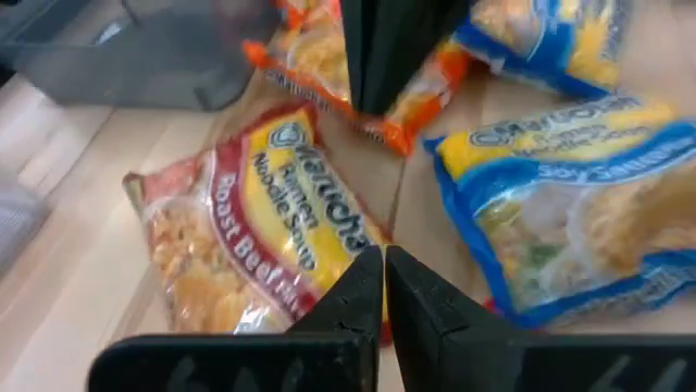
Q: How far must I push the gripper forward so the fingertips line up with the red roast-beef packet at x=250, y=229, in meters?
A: 0.05 m from the fingertips.
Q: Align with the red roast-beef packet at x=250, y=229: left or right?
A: My answer: left.
